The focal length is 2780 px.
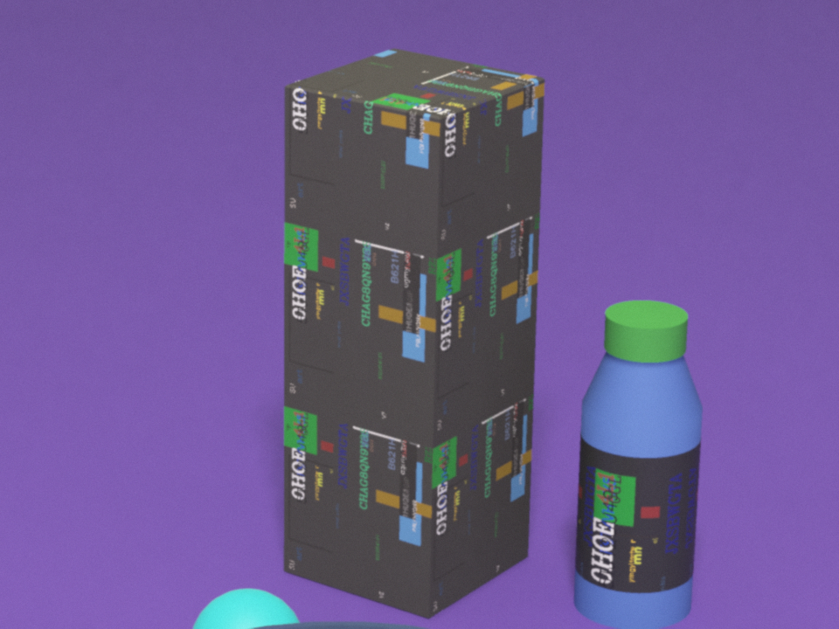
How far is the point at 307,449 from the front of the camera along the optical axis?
1042 millimetres

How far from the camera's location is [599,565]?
1.023 meters

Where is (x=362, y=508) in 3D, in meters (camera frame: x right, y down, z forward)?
(-0.021, 0.072, 1.034)

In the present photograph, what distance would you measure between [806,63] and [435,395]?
33.73 inches

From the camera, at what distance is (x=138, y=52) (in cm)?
179.2

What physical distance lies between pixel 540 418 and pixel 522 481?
0.509 feet

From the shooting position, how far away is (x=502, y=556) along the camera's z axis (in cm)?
106.5

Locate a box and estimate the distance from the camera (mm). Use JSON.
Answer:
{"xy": [410, 325], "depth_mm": 996}

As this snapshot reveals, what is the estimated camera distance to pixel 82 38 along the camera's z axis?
1.826 metres

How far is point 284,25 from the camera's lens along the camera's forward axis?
1.866 m

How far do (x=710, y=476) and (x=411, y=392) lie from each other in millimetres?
204

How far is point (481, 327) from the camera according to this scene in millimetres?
1016

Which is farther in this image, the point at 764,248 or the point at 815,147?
the point at 815,147

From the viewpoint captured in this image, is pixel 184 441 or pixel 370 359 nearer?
pixel 370 359

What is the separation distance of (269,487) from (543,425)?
0.447 feet

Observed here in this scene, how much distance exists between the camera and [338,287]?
1011mm

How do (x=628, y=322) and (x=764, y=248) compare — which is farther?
(x=764, y=248)

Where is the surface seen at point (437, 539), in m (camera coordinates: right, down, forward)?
(0.007, 0.083, 1.022)
